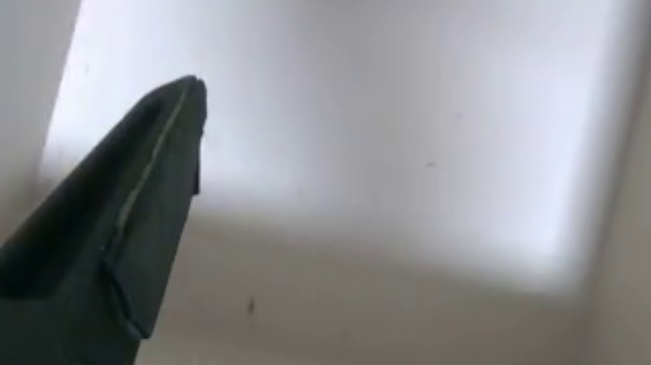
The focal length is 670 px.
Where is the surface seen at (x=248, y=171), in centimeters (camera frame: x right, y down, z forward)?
(-4.3, -0.7, 38.9)

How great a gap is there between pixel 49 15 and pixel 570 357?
34.6 cm

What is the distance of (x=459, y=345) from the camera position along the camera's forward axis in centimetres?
39.3

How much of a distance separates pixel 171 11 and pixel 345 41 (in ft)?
0.323

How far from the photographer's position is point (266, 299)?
394mm

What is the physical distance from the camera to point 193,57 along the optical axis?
0.381 metres

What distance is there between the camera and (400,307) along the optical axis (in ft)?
1.291

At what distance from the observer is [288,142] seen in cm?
38.6

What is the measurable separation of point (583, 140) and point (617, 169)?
26mm

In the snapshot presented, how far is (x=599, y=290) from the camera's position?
14.71 inches

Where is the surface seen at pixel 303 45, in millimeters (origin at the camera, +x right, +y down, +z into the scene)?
(-12, -79, 379)

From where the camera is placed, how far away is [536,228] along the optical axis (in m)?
0.385

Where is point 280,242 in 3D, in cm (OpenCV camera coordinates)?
(-2.4, 3.3, 39.1)

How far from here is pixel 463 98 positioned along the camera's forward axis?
37.9 cm

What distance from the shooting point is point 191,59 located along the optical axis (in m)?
0.381

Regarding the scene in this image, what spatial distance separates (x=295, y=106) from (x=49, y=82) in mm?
131

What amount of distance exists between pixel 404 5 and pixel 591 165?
0.146 metres

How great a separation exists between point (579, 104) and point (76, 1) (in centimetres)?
28.8
